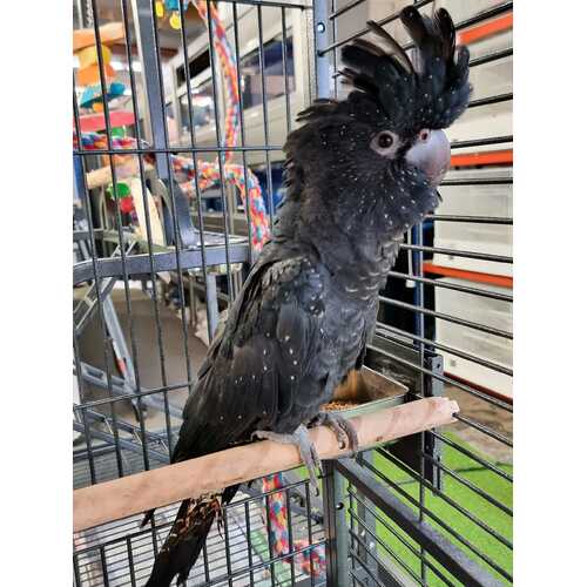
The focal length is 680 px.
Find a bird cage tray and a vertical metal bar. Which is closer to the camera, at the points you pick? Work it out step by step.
Bird cage tray: at (366, 393), depth ≈ 76.8 cm
Vertical metal bar: at (98, 288), depth ≈ 69.1 cm
Depths: 69.1 < 76.8
Closer to the camera: vertical metal bar
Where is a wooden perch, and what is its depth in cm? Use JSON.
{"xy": [245, 464], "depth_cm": 57.1}
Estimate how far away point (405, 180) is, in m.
0.58
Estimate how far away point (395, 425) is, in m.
0.61
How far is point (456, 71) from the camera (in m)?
0.54
